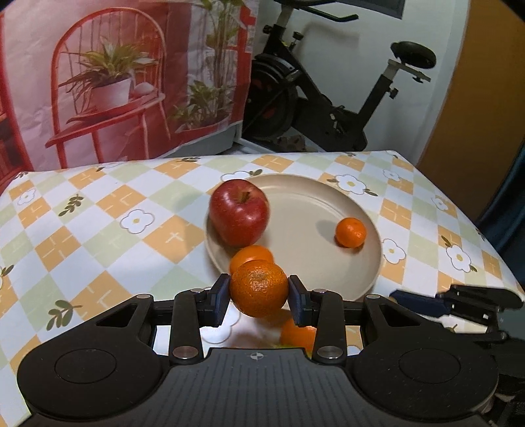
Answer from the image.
Query: If the smaller tangerine at (350, 232) were pushed to the left in the image, would it end up nearer the photo's centre?
A: no
B: yes
Result: B: yes
Query: Suppose the camera faces due south. Is the red apple on the west or east side of the smaller tangerine at (350, 232)?
A: west
B: east
Result: B: east
